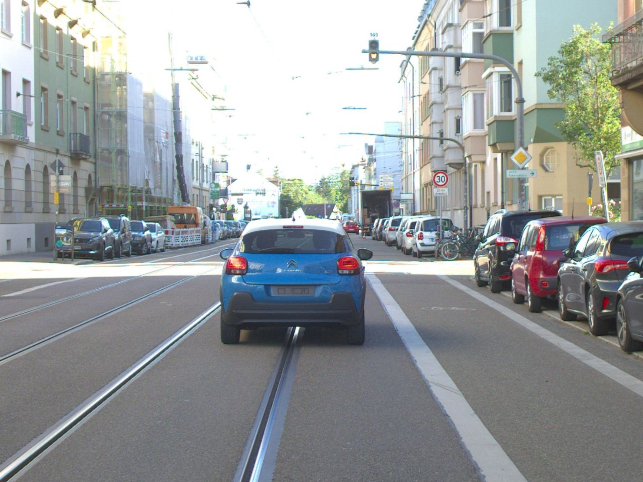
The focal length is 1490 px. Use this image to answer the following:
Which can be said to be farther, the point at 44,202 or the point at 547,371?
the point at 44,202

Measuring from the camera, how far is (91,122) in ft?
248

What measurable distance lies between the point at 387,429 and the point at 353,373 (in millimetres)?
3886

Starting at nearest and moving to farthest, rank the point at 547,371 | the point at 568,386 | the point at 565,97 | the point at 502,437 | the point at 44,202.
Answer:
the point at 502,437 < the point at 568,386 < the point at 547,371 < the point at 565,97 < the point at 44,202

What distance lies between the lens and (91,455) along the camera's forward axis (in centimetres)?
942

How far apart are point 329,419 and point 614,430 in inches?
82.9

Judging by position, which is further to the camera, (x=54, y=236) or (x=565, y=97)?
(x=54, y=236)

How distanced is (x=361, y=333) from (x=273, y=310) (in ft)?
3.61

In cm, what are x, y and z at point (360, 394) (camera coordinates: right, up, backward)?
(33, -129, -1258)

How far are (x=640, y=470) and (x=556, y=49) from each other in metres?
43.8

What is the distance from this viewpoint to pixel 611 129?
48.2 meters

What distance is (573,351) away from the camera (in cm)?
1729

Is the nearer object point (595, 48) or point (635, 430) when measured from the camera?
point (635, 430)

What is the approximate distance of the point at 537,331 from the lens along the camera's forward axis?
19870 mm

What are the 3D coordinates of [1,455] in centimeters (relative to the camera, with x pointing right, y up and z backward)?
(-203, -135, -949)

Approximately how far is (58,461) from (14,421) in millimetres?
1813

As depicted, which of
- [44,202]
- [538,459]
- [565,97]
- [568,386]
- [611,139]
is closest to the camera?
[538,459]

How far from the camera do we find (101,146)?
75169mm

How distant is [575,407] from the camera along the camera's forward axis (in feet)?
40.1

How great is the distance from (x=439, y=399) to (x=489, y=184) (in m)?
63.0

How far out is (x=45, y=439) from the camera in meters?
10.0

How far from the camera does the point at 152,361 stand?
608 inches

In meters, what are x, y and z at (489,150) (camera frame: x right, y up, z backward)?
(7.82, 4.17, -69.12)
